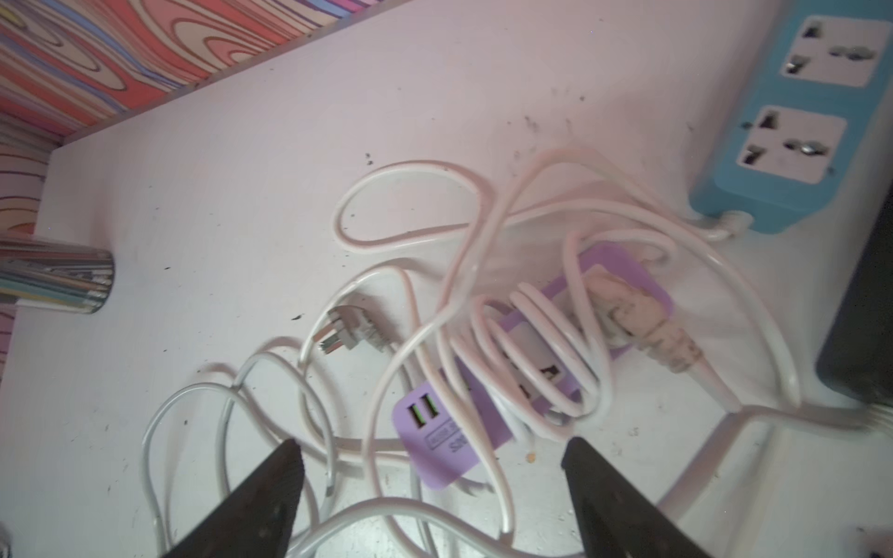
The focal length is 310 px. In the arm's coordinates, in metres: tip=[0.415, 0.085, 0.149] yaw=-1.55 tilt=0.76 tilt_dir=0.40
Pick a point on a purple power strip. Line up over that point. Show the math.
Purple power strip: at (437, 436)
Where the gripper would land: (481, 416)
Error right in the image: about -0.026 m
Error up in the image: about -0.011 m
Image right, in the arm's axes = (cos(yaw), sin(yaw)) = (cos(-1.55), sin(-1.55)) = (0.021, -1.000)
Image up, in the arm's axes = (-sin(yaw), cos(yaw)) = (1.000, 0.021)
Move = error right * image right + error up * image up = -0.026 * (0.021, -1.000) + (-0.011) * (1.000, 0.021) = (-0.012, 0.026) m
New position = tip + move = (0.415, 0.085) + (-0.012, 0.026) = (0.403, 0.111) m
Distance to move = sqrt((-0.012)^2 + 0.026^2) = 0.029 m
Lined up before moving (within 0.02 m)? 0.029 >= 0.02, so no
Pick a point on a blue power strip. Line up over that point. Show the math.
Blue power strip: at (791, 121)
Where the gripper would land: (481, 416)
Error right in the image: about 0.166 m
Error up in the image: about 0.143 m
Image right, in the arm's axes = (cos(yaw), sin(yaw)) = (cos(-1.55), sin(-1.55)) = (0.021, -1.000)
Image up, in the arm's axes = (-sin(yaw), cos(yaw)) = (1.000, 0.021)
Move = error right * image right + error up * image up = 0.166 * (0.021, -1.000) + 0.143 * (1.000, 0.021) = (0.146, -0.163) m
New position = tip + move = (0.415, 0.085) + (0.146, -0.163) = (0.561, -0.078) m
Distance to move = sqrt(0.146^2 + (-0.163)^2) = 0.219 m
Lined up before moving (within 0.02 m)? 0.219 >= 0.02, so no
